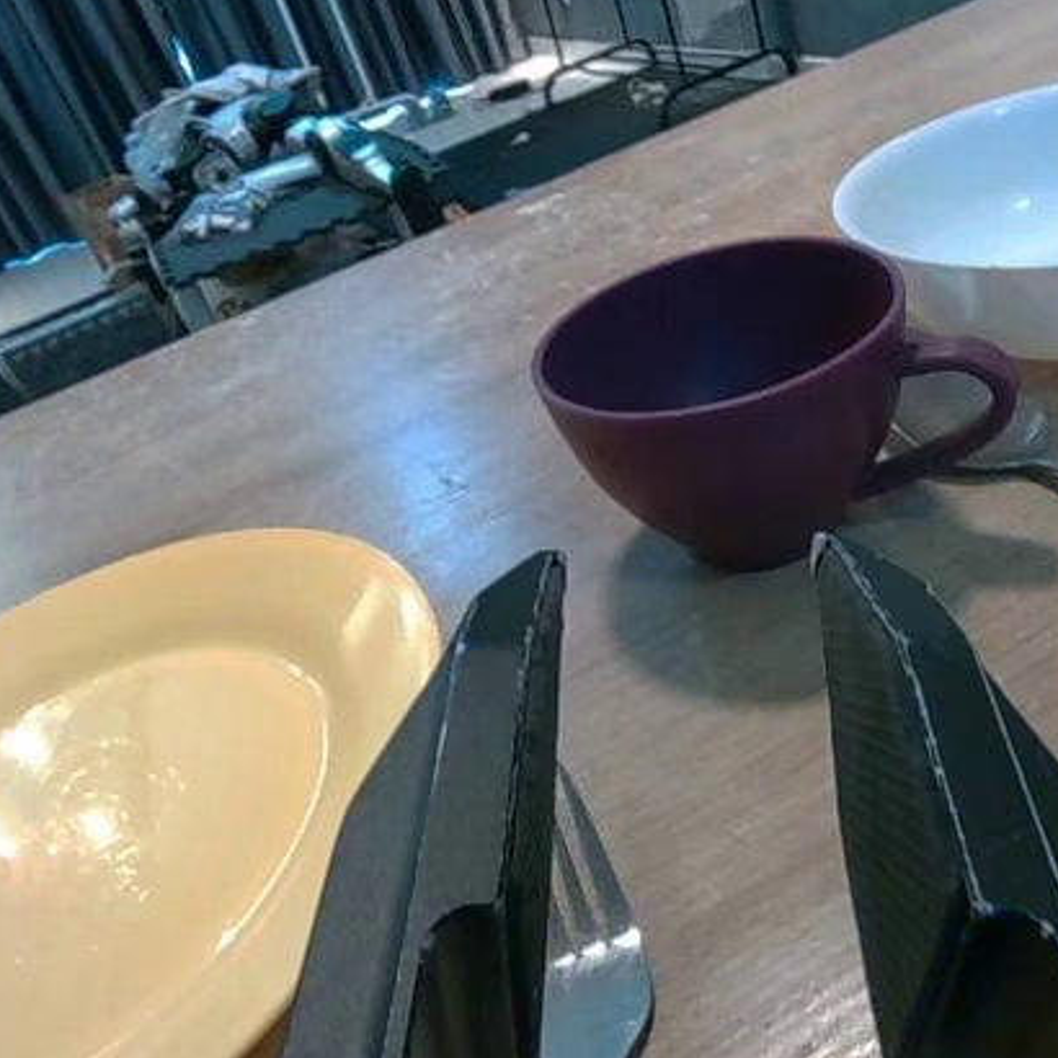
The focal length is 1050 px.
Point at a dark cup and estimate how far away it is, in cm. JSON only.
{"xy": [785, 339], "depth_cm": 30.1}
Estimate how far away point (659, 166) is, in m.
0.619
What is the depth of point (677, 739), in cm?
23.2
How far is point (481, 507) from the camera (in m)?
0.343
